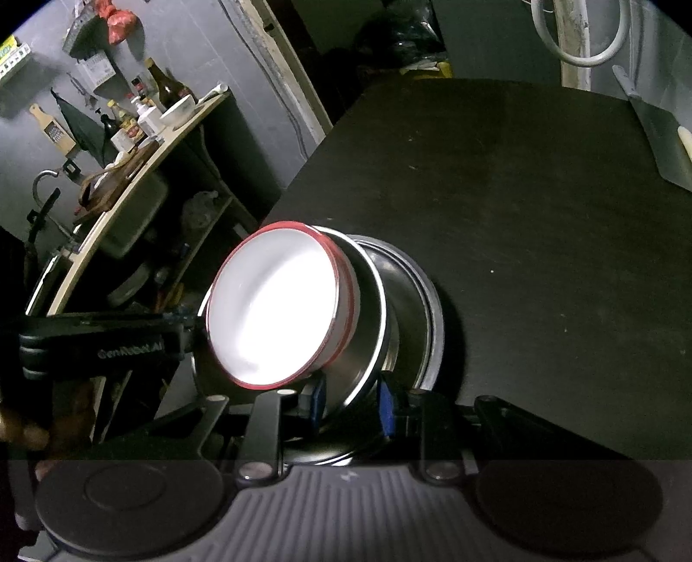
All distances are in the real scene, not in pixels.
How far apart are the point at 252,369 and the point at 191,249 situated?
43.87 inches

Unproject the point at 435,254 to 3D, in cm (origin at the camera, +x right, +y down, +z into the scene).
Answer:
(6.9, -3.6, 24.8)

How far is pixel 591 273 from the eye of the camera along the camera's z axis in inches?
7.43

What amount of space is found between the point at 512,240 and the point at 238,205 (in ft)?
3.917

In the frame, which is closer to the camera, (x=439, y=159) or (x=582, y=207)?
(x=582, y=207)

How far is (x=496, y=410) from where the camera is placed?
78 mm

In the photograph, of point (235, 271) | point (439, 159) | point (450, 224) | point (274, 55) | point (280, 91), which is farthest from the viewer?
point (280, 91)

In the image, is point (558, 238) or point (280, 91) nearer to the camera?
point (558, 238)

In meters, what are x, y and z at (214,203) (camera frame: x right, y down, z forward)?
(-0.538, -0.379, 1.154)

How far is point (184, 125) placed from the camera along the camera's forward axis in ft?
2.579

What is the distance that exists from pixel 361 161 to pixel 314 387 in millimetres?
305

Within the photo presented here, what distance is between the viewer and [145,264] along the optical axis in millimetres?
958

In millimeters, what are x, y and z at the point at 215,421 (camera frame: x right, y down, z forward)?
(-35, 32, 73)

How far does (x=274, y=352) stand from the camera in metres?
0.146

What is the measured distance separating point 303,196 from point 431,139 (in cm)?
16.1

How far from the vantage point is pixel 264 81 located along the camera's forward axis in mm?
764

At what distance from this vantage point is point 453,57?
2.686 feet

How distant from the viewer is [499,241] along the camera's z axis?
0.232m

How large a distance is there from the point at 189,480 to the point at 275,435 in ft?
0.080

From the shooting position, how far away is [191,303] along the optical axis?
3.743 feet

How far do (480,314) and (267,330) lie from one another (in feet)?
0.470

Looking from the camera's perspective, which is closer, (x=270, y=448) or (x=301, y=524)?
(x=301, y=524)

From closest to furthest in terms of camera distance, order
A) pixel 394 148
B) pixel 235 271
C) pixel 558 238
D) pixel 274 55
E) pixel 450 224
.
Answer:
pixel 235 271
pixel 558 238
pixel 450 224
pixel 394 148
pixel 274 55
